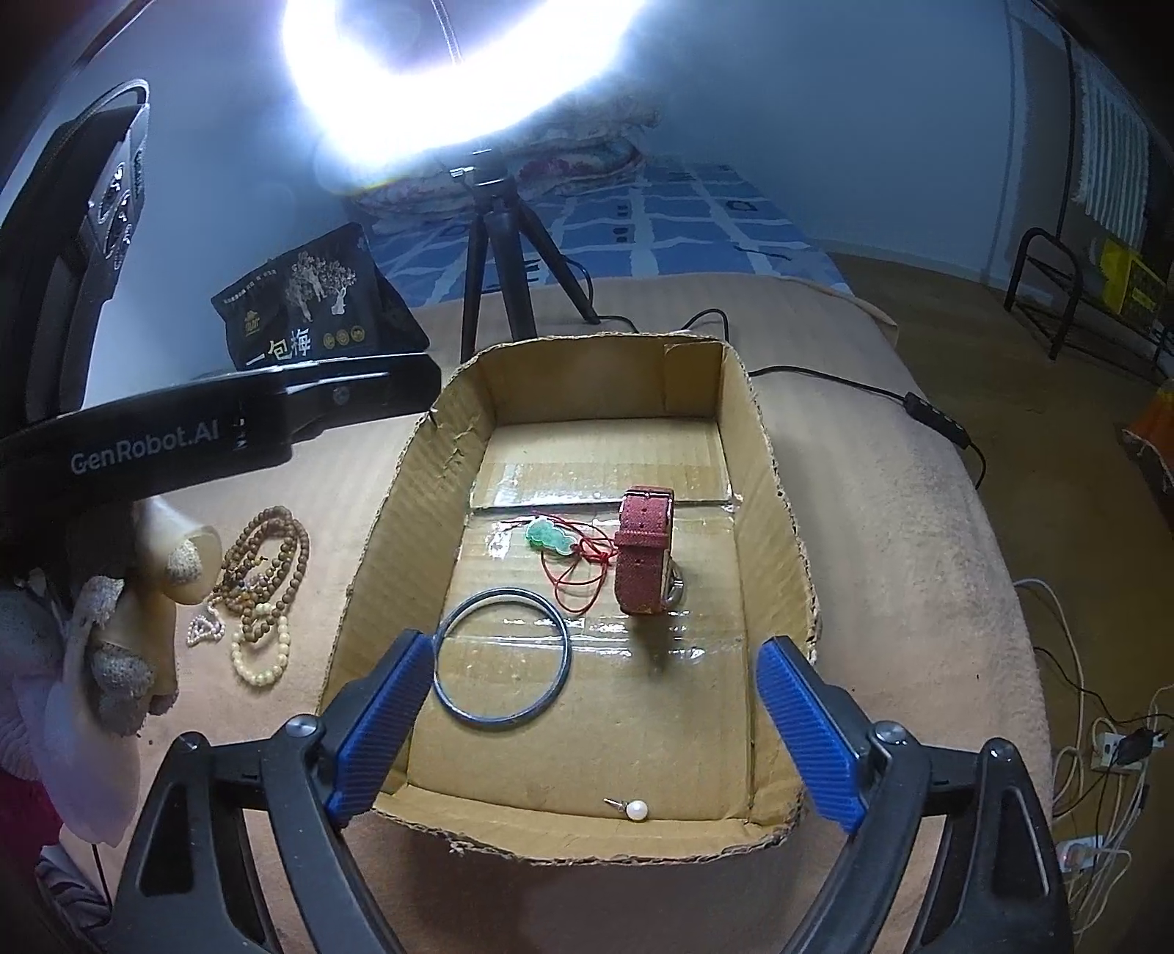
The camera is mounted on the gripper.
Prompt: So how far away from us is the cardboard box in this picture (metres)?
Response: 0.306 m

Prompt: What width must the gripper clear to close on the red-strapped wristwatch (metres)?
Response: 0.021 m

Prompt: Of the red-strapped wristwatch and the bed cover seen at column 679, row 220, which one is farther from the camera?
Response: the bed cover

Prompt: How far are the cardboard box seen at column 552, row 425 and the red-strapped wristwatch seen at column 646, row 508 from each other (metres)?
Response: 0.146 m

